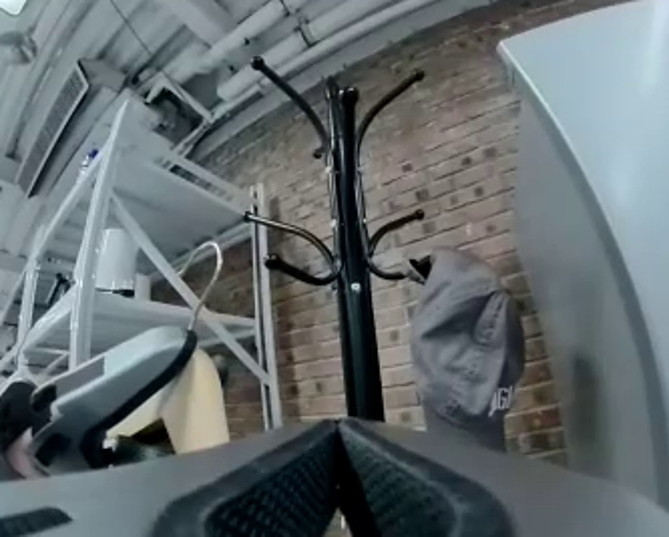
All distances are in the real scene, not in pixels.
Work out how far the spot at pixel (161, 77) is from the spot at pixel (316, 73). Tell me briefly.
Answer: Roughly 30.4 inches.
Work out how far the spot at pixel (242, 139) is from the spot at pixel (467, 230). Tell me briefly.
Answer: Roughly 52.1 inches.
Work out how far the spot at pixel (593, 278) is from the spot at pixel (85, 451). Tell me briefly.
Answer: Roughly 17.4 inches.
